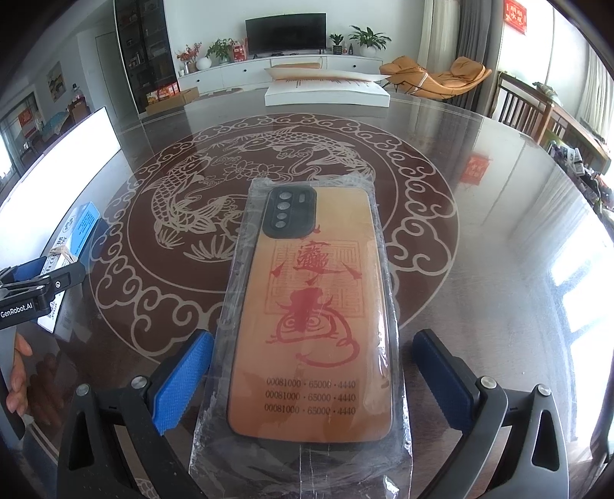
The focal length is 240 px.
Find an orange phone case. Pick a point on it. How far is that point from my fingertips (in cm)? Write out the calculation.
Where the fingertips would meet: at (312, 328), depth: about 12.9 cm
Orange phone case: at (310, 376), depth: about 8.1 cm
Forward = object depth - fingertip depth = 8.1 - 12.9 = -4.8 cm
Right of the fingertips: about -0.1 cm
Down from the fingertips: about 0.6 cm
Total distance = sqrt(forward^2 + right^2 + down^2) = sqrt((-4.8)^2 + (-0.1)^2 + 0.6^2) = 4.8 cm
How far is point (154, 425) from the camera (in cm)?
4.4
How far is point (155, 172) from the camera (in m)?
0.22
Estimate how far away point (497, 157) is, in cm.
24.4
